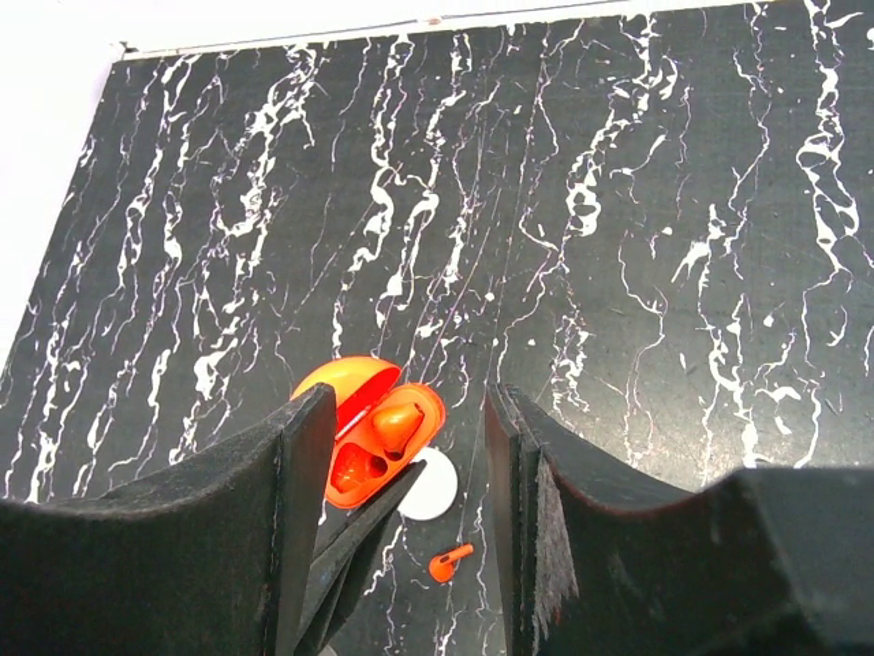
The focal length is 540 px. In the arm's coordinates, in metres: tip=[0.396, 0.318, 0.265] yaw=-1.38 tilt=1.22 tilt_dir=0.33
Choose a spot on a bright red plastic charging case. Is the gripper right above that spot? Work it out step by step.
Bright red plastic charging case: pixel (387, 422)
Going straight down, the gripper lands at: (437, 407)
Error right in the picture ≈ -0.015 m
Error up in the picture ≈ -0.004 m
Picture right, in the arm's axes = (cos(yaw), sin(yaw)) = (cos(-1.38), sin(-1.38)) = (0.190, -0.982)
Picture up, in the arm's axes = (-sin(yaw), cos(yaw)) = (0.982, 0.190)
Move = error right · picture right + error up · picture up = -0.015 · (0.190, -0.982) + (-0.004) · (0.982, 0.190) = (-0.007, 0.014) m
Goal = tip + move = (0.396, 0.318) + (-0.007, 0.014) = (0.389, 0.332) m
Distance to move = √((-0.007)² + 0.014²) = 0.016 m
Lined up (within 0.02 m)? 0.016 < 0.02, so yes
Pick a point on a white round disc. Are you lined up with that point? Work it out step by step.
White round disc: pixel (432, 492)
Going straight down, the gripper lands at: (437, 407)
Error right in the picture ≈ -0.074 m
Error up in the picture ≈ -0.019 m
Picture right, in the arm's axes = (cos(yaw), sin(yaw)) = (cos(-1.38), sin(-1.38)) = (0.190, -0.982)
Picture up, in the arm's axes = (-sin(yaw), cos(yaw)) = (0.982, 0.190)
Move = error right · picture right + error up · picture up = -0.074 · (0.190, -0.982) + (-0.019) · (0.982, 0.190) = (-0.033, 0.069) m
Goal = tip + move = (0.396, 0.318) + (-0.033, 0.069) = (0.363, 0.387) m
Distance to move = √((-0.033)² + 0.069²) = 0.076 m
Lined up (within 0.02 m)? 0.076 ≥ 0.02, so no
